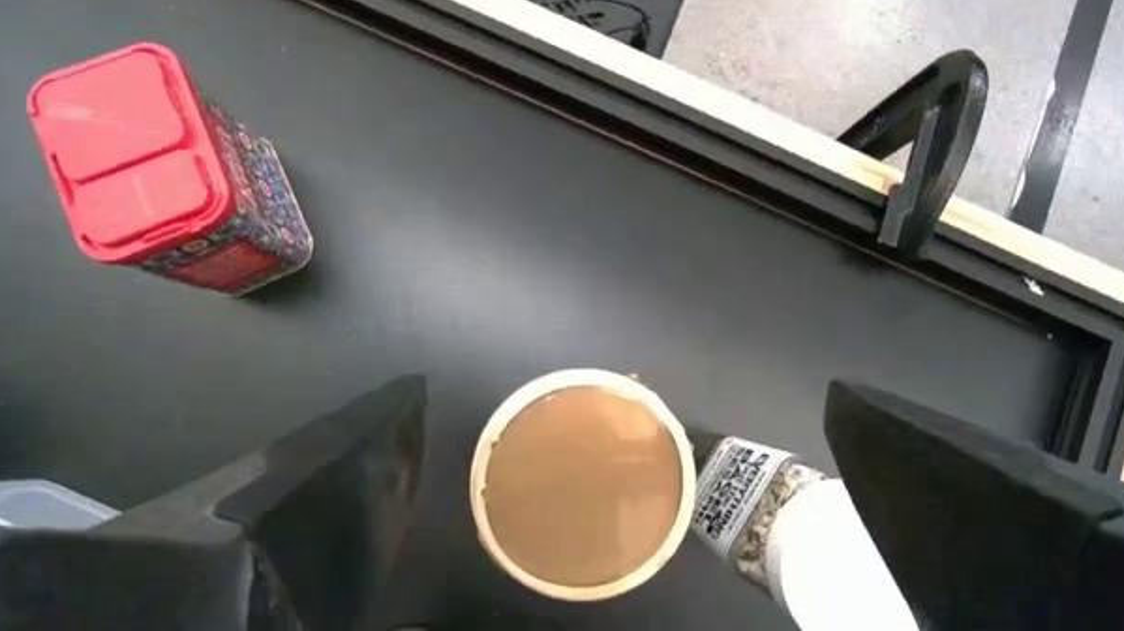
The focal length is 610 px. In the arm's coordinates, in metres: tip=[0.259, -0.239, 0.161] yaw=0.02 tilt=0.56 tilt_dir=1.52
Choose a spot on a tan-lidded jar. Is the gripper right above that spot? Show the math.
Tan-lidded jar: pixel (582, 485)
Where the gripper would land: (606, 405)
Offset right in the picture ≈ -0.006 m
Offset up in the picture ≈ -0.021 m
Picture right, in the arm's axes = (cos(yaw), sin(yaw)) = (cos(0.02), sin(0.02)) = (1.000, 0.020)
Picture up, in the arm's axes = (-sin(yaw), cos(yaw)) = (-0.020, 1.000)
Move = offset right × picture right + offset up × picture up = -0.006 × (1.000, 0.020) + (-0.021) × (-0.020, 1.000) = (-0.006, -0.021) m
New position = tip + move = (0.259, -0.239) + (-0.006, -0.021) = (0.253, -0.260) m
Distance to move = √((-0.006)² + (-0.021)²) = 0.022 m
Lined up (within 0.02 m)? 0.022 ≥ 0.02, so no
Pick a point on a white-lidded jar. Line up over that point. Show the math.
White-lidded jar: pixel (820, 541)
Where the gripper would land: (606, 405)
Offset right in the picture ≈ 0.056 m
Offset up in the picture ≈ -0.036 m
Picture right, in the arm's axes = (cos(yaw), sin(yaw)) = (cos(0.02), sin(0.02)) = (1.000, 0.020)
Picture up, in the arm's axes = (-sin(yaw), cos(yaw)) = (-0.020, 1.000)
Move = offset right × picture right + offset up × picture up = 0.056 × (1.000, 0.020) + (-0.036) × (-0.020, 1.000) = (0.057, -0.035) m
New position = tip + move = (0.259, -0.239) + (0.057, -0.035) = (0.316, -0.274) m
Distance to move = √(0.057² + (-0.035)²) = 0.067 m
Lined up to begin with (within 0.02 m)? 0.067 ≥ 0.02, so no
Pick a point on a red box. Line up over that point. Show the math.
Red box: pixel (160, 168)
Where the gripper would land: (606, 405)
Offset right in the picture ≈ -0.139 m
Offset up in the picture ≈ 0.073 m
Picture right, in the arm's axes = (cos(yaw), sin(yaw)) = (cos(0.02), sin(0.02)) = (1.000, 0.020)
Picture up, in the arm's axes = (-sin(yaw), cos(yaw)) = (-0.020, 1.000)
Move = offset right × picture right + offset up × picture up = -0.139 × (1.000, 0.020) + 0.073 × (-0.020, 1.000) = (-0.140, 0.070) m
New position = tip + move = (0.259, -0.239) + (-0.140, 0.070) = (0.119, -0.169) m
Distance to move = √((-0.140)² + 0.070²) = 0.157 m
Lined up to begin with (within 0.02 m)? 0.157 ≥ 0.02, so no
